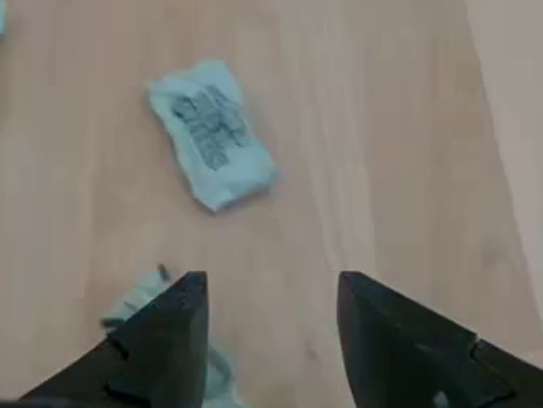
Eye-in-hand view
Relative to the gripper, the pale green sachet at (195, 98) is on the left.
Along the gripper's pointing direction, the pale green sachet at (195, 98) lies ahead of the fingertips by 3.8 inches.
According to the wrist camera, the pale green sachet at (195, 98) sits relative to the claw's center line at 0.9 inches up.
